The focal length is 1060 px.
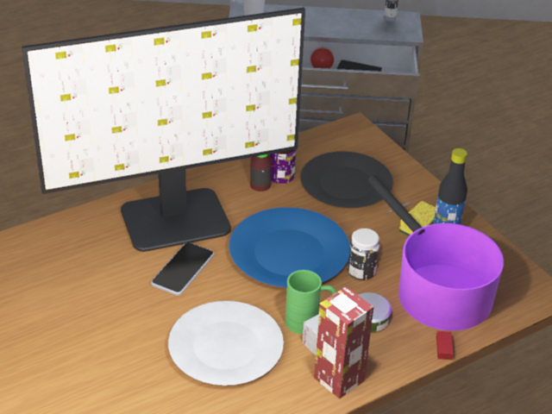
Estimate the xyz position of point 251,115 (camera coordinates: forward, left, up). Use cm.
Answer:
(223.9, 5.2, 19.4)

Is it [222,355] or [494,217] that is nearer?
[222,355]

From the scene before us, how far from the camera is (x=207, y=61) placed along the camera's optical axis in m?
2.120

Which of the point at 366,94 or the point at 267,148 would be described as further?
the point at 366,94

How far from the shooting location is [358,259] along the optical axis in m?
2.184

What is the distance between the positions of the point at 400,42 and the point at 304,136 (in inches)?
42.12

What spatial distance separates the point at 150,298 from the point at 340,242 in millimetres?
430

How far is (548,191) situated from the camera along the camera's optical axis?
3832mm

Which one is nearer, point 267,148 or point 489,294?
point 489,294

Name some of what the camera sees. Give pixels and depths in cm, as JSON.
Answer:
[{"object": "box", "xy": [342, 341], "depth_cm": 188.1}, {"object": "jar", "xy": [363, 254], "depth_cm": 217.3}]

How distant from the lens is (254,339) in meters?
2.077

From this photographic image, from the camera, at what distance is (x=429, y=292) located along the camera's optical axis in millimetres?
2072

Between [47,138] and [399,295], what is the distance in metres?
0.780

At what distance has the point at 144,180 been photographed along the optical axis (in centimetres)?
380.6

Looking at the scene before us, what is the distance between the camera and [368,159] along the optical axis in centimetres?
253.2

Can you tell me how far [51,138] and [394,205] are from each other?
2.356ft

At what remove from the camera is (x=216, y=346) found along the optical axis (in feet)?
6.758

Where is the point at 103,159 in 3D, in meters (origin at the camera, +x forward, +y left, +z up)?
(2.185, 0.355, 0.097)
